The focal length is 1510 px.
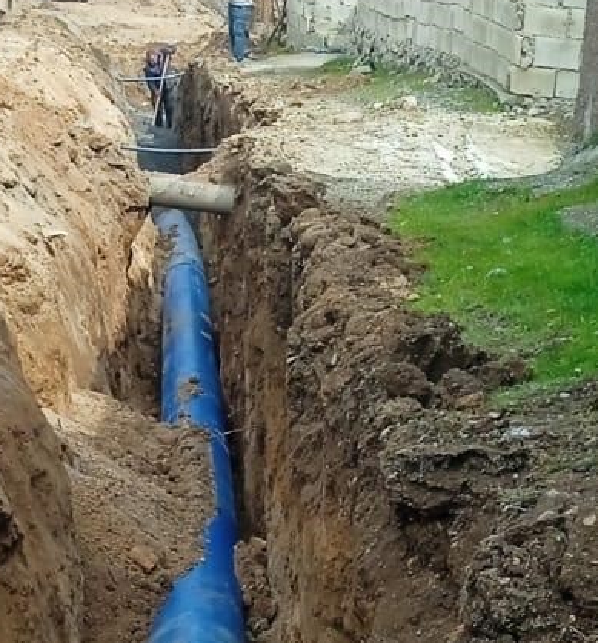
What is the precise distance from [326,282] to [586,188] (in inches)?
79.0

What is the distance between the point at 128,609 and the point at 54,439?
38.3 inches

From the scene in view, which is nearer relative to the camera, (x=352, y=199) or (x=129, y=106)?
(x=352, y=199)

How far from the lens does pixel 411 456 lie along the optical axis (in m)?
5.09

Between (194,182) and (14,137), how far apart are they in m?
1.68

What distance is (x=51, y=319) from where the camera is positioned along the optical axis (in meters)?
9.68

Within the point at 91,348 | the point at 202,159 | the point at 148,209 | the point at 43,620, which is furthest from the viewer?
the point at 202,159

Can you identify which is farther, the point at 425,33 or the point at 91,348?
the point at 425,33

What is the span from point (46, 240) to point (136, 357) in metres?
2.35

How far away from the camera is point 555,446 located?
16.3 feet

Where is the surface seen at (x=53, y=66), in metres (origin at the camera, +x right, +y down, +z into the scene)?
(-2.55, -2.63, 15.37)

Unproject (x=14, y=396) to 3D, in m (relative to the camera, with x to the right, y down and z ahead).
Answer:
(-1.45, 0.38, 7.73)

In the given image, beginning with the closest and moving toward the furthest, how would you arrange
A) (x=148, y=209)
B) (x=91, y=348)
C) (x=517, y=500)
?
(x=517, y=500) < (x=91, y=348) < (x=148, y=209)

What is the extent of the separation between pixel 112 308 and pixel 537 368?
663cm

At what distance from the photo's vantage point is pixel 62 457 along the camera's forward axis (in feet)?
27.3

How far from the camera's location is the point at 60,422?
9333 mm

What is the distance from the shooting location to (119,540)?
337 inches

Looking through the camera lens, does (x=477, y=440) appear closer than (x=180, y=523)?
Yes

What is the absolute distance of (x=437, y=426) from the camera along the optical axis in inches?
212

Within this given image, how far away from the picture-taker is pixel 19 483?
726cm

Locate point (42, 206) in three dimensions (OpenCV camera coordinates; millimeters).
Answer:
(-1915, -849, 11156)

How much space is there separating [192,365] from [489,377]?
5969 millimetres

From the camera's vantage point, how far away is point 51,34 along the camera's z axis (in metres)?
17.7
